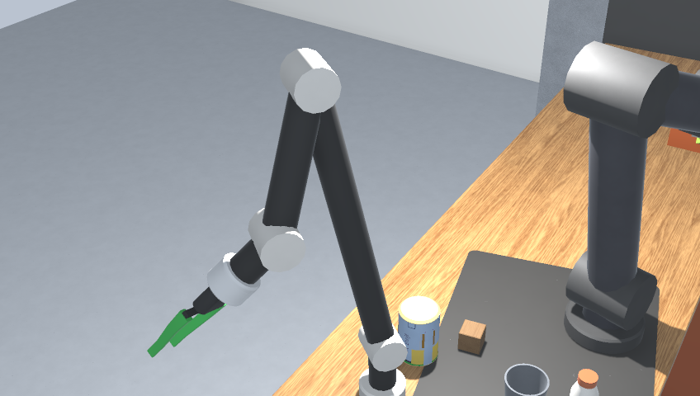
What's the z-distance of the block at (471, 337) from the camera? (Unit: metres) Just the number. 1.42
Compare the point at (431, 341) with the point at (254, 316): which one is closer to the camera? point at (431, 341)
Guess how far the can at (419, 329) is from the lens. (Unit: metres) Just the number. 1.36
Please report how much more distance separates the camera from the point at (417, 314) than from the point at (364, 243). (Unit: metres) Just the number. 0.23
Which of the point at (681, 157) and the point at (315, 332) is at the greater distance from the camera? point at (315, 332)
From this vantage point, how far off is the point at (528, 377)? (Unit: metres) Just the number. 1.28
